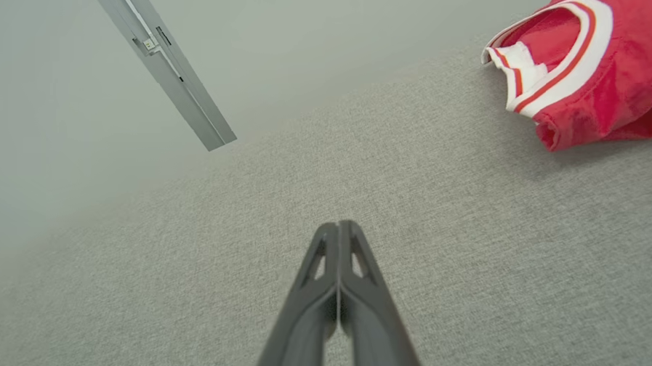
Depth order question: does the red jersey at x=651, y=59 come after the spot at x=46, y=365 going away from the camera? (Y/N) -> N
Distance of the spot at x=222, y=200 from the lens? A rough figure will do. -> 333 mm
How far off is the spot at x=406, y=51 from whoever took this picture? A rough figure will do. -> 680 mm
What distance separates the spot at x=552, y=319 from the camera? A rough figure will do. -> 144 mm
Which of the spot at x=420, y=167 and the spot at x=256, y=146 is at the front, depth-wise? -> The spot at x=420, y=167
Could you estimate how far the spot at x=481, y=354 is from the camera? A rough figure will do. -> 146 mm
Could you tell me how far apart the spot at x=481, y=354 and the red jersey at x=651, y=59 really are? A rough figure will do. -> 165 mm
